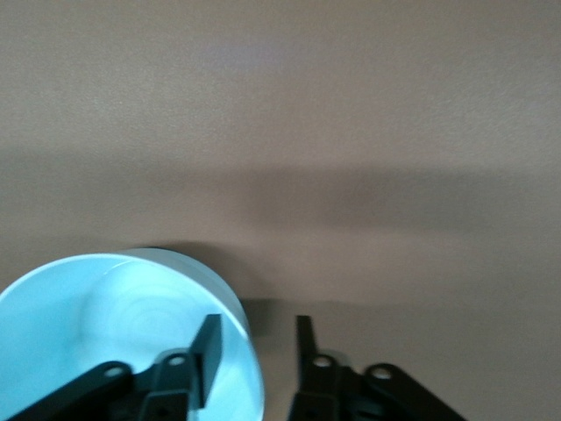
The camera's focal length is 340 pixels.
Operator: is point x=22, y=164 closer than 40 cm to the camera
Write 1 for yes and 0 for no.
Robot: 1
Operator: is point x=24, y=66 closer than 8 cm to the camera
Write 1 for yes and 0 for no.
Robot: 0
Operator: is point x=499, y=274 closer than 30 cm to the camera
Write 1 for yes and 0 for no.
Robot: 1
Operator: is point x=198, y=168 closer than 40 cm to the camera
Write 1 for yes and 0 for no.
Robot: 1
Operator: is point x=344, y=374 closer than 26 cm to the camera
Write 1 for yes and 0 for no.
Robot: 1
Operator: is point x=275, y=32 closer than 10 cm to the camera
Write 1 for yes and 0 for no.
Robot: 0
